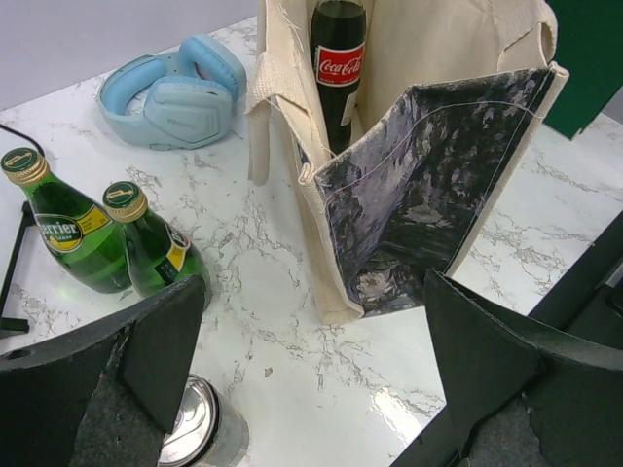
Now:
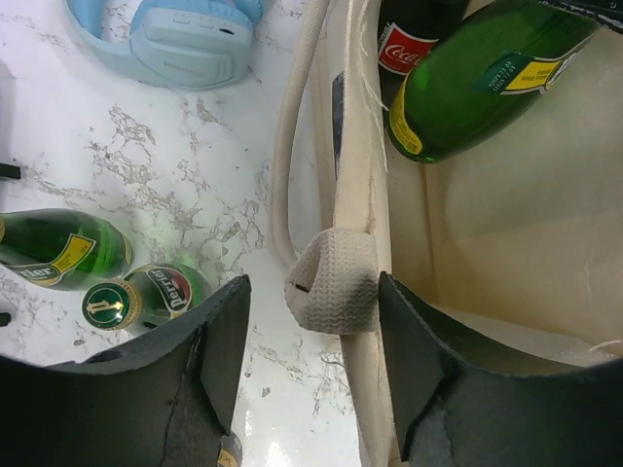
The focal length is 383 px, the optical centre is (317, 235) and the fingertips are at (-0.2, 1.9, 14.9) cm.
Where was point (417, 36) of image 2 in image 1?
[337, 49]
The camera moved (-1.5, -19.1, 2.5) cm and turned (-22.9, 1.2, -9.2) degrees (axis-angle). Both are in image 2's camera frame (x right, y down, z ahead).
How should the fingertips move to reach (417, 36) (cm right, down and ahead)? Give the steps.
Same point in image 1: (337, 49)
Lens distortion: small
With the camera's turn undone = (337, 49) rotated by (22.9, -1.2, 9.2) degrees = (390, -193)
Disparity in y = -193 - 36 = -229 px
Pixels from centre = -193 - 235 = -428 px
Depth = (focal length × move down - pixels from centre × move ahead) / disparity = (383 × (-19.1) - (-428) × 2.5) / (-229) = (-7315.3 - (-1070)) / (-229) = -6245.3 / (-229) = 27.3 cm
Right of the camera = (x - centre x) × depth / focal length = (417 - 317) × 27.3 / 383 = 7.1 cm
Down from the camera = (y - centre y) × depth / focal length = (36 - 235) × 27.3 / 383 = -14.2 cm
Offset = (right, down, depth) - fingertips = (7.1, -14.2, 27.3) - (-0.2, 1.9, 14.9) = (7.3, -16.1, 12.4) cm
Would the fingertips close on that exact spot? no
